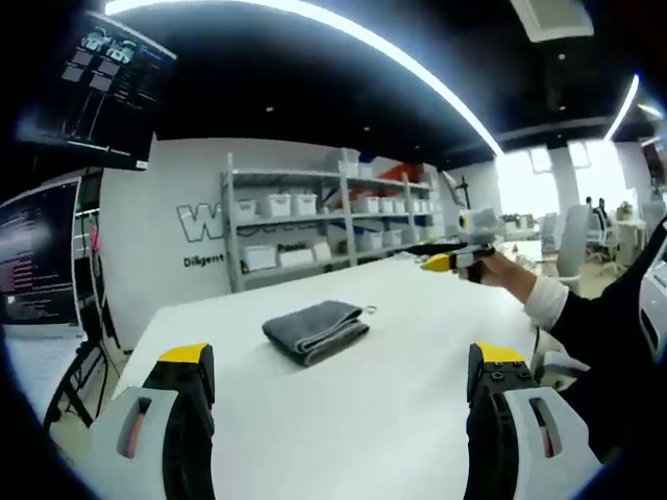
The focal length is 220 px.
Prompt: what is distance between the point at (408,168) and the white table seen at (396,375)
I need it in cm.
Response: 552 cm

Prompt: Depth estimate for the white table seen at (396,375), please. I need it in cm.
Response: 29 cm

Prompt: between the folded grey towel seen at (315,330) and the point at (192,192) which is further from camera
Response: The point at (192,192)

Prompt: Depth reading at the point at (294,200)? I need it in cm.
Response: 247 cm

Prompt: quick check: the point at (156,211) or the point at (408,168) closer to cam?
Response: The point at (156,211)

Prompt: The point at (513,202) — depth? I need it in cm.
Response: 411 cm

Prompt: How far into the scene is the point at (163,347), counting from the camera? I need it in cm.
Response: 40 cm

